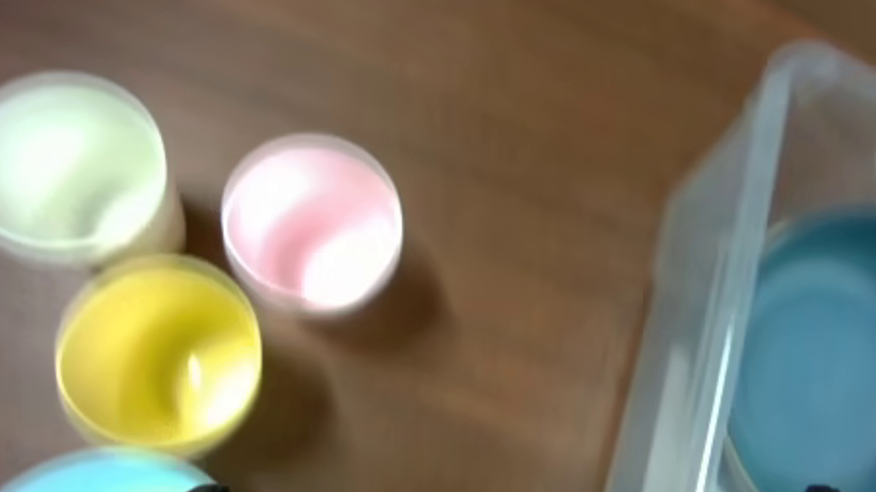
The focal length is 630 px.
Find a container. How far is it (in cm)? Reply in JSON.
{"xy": [67, 193], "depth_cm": 31.2}
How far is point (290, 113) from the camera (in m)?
0.373
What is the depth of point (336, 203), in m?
0.334
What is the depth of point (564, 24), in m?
0.437
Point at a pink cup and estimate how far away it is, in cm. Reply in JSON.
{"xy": [313, 207], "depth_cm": 34.0}
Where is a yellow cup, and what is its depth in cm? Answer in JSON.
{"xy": [158, 339], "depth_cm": 31.1}
